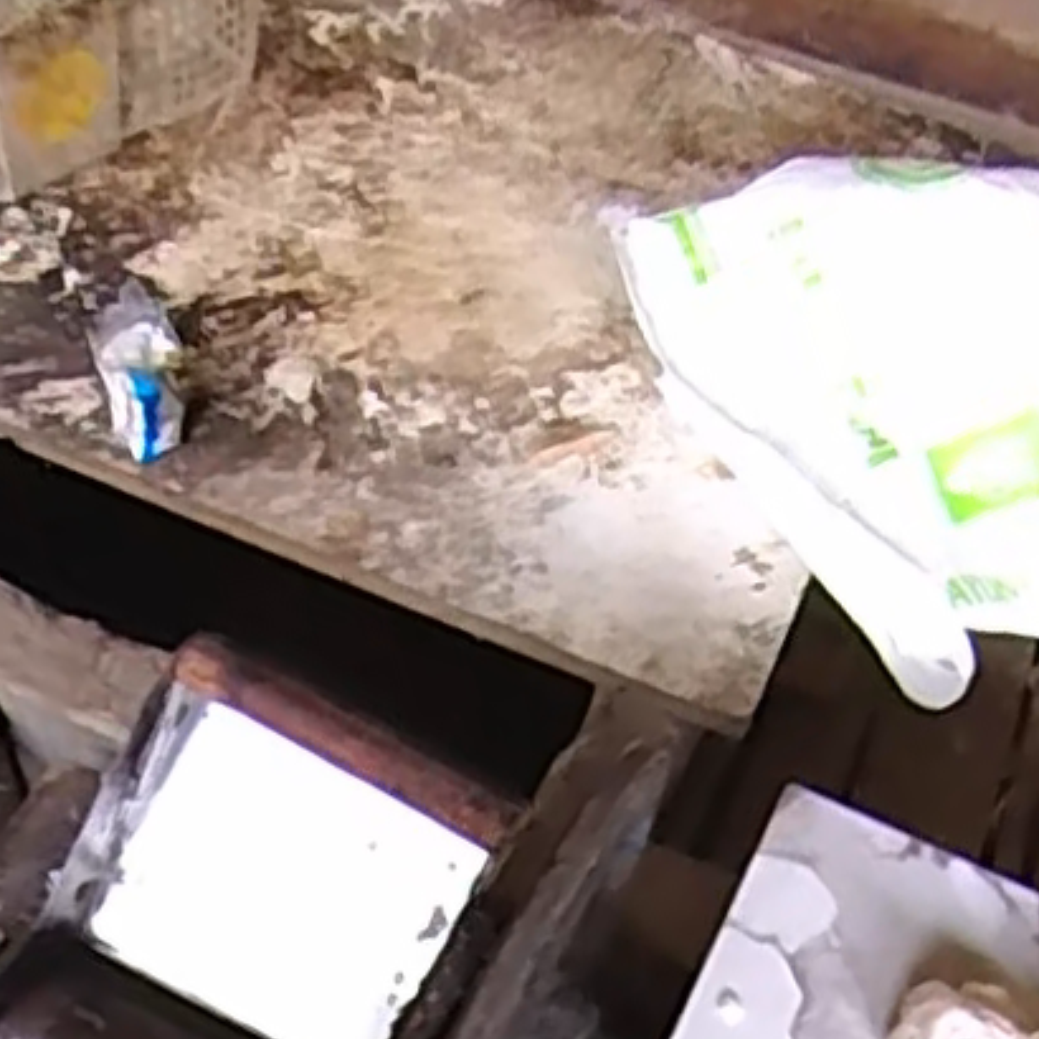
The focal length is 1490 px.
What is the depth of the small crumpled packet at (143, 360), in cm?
107.0
